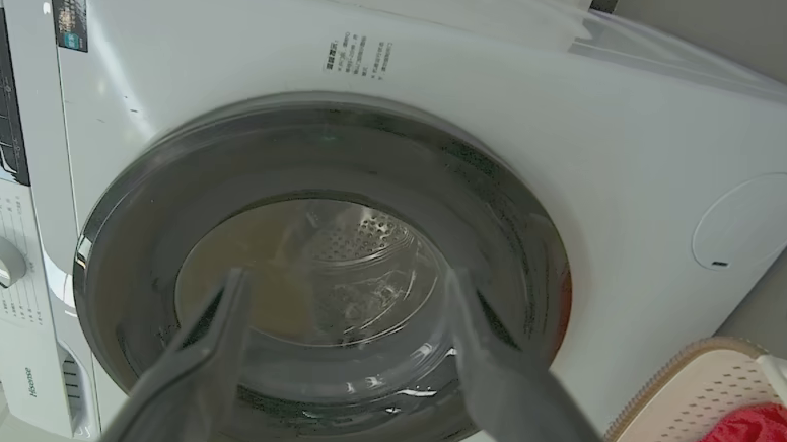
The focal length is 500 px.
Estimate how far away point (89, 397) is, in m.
0.635
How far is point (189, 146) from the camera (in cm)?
38.0
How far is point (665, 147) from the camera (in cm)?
43.2
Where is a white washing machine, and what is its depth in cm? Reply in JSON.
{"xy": [347, 122], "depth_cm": 36.8}
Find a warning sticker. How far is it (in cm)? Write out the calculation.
Pixel: (356, 54)
Edge pixels: (326, 50), (389, 59)
Size in the image = sqrt((389 - 326)^2 + (59 - 50)^2) = 64 px
Actual size ≈ 4.9 cm
Distance from the camera = focal length * actual size / size in the image = 500 * 4.9 / 64 = 38.3 cm
